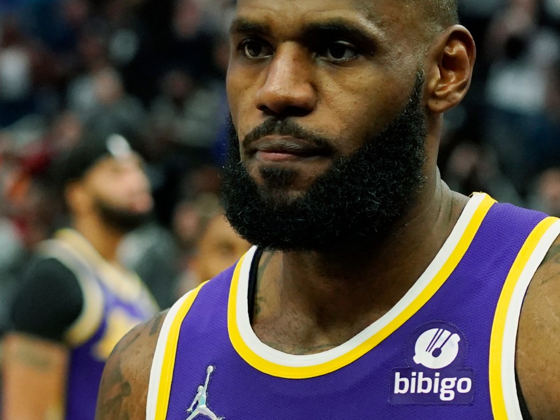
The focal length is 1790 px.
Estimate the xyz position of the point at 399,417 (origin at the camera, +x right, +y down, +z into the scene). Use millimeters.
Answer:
(182, 318, 2732)

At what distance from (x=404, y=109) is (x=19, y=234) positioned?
11.2 m

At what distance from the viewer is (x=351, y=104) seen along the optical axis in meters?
2.86

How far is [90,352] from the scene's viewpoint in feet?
19.6

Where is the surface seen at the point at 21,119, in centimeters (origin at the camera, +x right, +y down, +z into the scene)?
(-235, -83, 1673)

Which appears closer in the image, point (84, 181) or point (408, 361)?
point (408, 361)

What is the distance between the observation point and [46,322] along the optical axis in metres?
5.89

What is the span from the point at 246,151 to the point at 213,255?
125 inches

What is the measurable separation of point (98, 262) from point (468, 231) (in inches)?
128

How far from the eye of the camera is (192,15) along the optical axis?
1601 cm

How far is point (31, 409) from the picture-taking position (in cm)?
588

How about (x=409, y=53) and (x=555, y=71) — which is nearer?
(x=409, y=53)

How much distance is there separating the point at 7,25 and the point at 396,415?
1531 centimetres

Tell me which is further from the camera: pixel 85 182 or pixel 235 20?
pixel 85 182

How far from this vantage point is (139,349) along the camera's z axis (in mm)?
3118

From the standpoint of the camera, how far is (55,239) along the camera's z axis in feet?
20.0

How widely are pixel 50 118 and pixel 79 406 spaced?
35.0 ft

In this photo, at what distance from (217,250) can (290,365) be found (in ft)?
10.4

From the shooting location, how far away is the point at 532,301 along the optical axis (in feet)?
9.06

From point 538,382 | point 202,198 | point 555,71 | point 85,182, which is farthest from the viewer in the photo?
point 555,71

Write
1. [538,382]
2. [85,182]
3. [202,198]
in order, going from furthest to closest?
[202,198], [85,182], [538,382]

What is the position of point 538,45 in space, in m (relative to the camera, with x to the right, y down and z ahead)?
(2.19, -1.40, 15.10)

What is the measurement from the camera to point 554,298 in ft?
9.01
